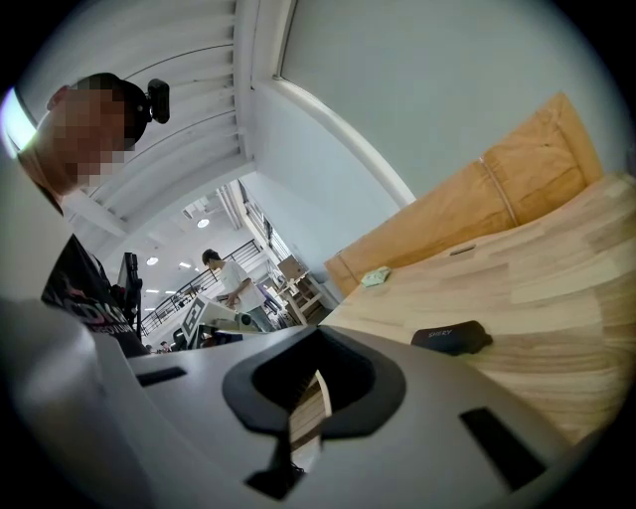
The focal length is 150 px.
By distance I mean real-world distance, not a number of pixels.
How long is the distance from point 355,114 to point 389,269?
96.7cm

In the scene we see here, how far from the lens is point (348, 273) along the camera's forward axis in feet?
4.617

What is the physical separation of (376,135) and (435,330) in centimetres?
97.0

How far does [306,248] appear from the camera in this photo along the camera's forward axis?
200.4cm

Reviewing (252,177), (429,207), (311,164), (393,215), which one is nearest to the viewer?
(429,207)

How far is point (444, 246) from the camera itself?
0.578 m

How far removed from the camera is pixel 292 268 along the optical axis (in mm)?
2408

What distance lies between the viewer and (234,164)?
1650 mm

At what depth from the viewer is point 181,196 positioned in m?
1.353

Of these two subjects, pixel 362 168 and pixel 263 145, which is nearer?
pixel 362 168

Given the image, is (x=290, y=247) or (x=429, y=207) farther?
(x=290, y=247)

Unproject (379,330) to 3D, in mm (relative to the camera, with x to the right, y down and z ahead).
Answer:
(213, 276, 465)

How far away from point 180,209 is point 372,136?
216.8cm

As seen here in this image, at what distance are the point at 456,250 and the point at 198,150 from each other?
2.385 meters

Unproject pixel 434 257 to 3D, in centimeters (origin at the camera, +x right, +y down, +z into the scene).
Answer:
(54.6, 3.3, 59.6)

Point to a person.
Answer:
[236, 280]

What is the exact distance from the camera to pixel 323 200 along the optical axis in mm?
1199

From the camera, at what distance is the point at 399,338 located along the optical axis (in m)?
0.364
